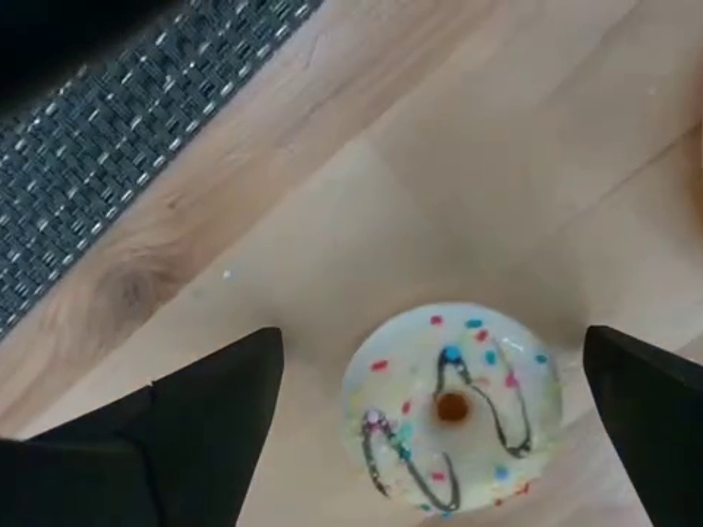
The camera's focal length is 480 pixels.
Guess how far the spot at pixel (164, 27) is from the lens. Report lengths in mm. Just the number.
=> 95
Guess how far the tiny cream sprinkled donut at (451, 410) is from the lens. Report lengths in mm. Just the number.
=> 97
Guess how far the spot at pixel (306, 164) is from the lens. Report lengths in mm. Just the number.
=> 101
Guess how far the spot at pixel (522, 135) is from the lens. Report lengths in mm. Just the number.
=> 95
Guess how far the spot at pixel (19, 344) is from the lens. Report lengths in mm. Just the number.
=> 120
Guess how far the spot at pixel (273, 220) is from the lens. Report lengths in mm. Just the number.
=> 105
